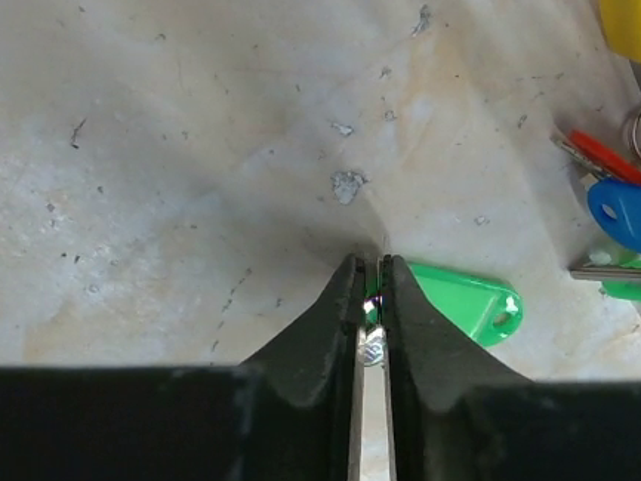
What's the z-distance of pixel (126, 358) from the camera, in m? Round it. Depth: 0.15 m.
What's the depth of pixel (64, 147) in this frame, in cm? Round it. The depth is 13 cm.
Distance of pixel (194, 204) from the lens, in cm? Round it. 14 cm.
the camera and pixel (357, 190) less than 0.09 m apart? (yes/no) No
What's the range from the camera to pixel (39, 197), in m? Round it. Somewhere near 0.13 m.
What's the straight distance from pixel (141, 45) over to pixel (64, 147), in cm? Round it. roughly 3 cm
